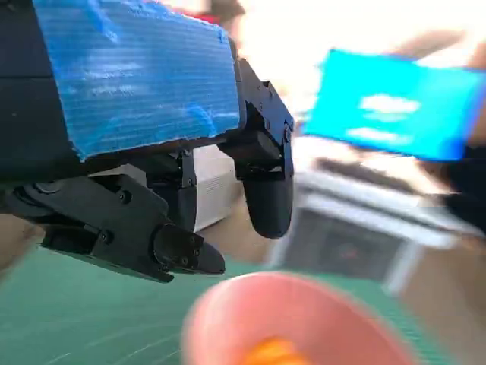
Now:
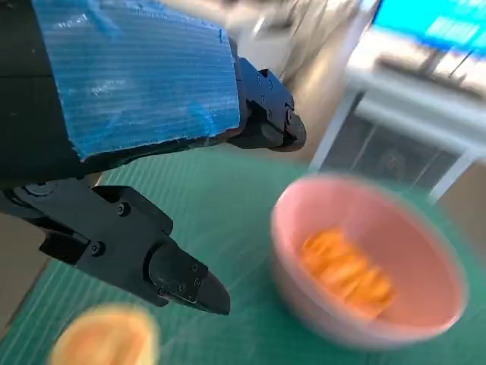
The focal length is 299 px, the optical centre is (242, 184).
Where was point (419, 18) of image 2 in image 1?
[347, 126]
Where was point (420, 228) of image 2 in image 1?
[375, 322]
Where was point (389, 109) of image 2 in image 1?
[335, 202]
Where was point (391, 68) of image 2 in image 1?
[331, 168]
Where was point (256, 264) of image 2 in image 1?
out of view
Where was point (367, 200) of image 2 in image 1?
[314, 293]
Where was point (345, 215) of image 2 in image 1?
[293, 313]
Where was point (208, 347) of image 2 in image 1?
out of view
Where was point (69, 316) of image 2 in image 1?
out of view
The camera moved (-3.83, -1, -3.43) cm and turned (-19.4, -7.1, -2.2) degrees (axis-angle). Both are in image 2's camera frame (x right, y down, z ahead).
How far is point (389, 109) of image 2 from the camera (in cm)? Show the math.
Match in image 1: (335, 202)
Lens distortion: small
Without the rotation = (335, 202) rotated by (19.4, 7.1, 2.2) degrees = (383, 101)
Parallax in y = 101 - 109 = -8 px, too small to triangulate
Depth ≈ 103.2 cm
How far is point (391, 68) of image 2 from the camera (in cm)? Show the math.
Match in image 1: (331, 168)
Lens distortion: small
Without the rotation = (331, 168) rotated by (19.4, 7.1, 2.2) degrees = (385, 62)
Parallax in x = 385 - 391 = -6 px, too small to triangulate
Depth ≈ 104.8 cm
